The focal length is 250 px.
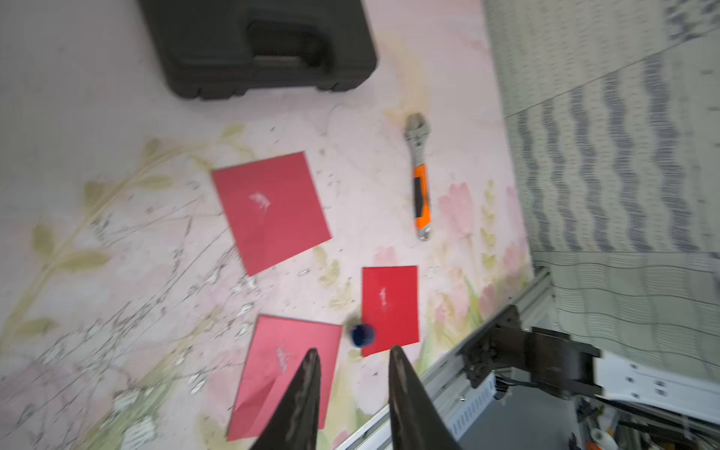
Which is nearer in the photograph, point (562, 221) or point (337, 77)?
point (337, 77)

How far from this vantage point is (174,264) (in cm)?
23.6

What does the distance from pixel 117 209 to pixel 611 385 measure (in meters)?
0.61

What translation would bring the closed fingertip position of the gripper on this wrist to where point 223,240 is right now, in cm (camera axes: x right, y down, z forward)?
(-13.5, -3.0, 16.5)

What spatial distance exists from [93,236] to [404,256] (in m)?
0.35

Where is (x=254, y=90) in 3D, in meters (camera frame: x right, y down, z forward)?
(-0.116, -0.138, 0.291)

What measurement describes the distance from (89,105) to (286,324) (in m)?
0.26

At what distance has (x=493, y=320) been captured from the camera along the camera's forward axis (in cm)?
50.8

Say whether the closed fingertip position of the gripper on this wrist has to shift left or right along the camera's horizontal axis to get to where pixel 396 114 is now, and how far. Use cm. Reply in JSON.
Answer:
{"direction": "right", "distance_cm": 6.9}

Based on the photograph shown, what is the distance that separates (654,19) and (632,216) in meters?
0.34

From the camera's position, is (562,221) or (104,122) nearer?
(104,122)

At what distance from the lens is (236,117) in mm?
279

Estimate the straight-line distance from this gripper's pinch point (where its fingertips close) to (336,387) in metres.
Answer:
0.26

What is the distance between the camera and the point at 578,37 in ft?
1.78

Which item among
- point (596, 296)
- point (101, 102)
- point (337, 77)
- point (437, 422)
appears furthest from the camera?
point (596, 296)

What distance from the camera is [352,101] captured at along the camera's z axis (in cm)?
36.8

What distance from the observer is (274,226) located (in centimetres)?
29.0

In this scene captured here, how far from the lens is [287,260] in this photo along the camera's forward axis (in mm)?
294

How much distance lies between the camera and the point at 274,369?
10.83 inches

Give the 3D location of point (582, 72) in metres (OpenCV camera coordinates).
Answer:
(0.496, -0.298, 0.549)

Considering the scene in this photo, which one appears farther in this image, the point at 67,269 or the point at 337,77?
the point at 337,77

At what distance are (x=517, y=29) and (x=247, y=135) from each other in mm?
723

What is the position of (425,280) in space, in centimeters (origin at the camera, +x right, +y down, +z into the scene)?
(11.6, 9.5, 41.7)

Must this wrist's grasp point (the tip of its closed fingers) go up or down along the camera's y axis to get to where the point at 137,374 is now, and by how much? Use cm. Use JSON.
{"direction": "down", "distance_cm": 7.3}

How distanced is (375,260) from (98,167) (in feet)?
1.00

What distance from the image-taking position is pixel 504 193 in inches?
23.13

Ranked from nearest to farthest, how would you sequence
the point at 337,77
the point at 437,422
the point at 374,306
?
the point at 437,422 → the point at 337,77 → the point at 374,306
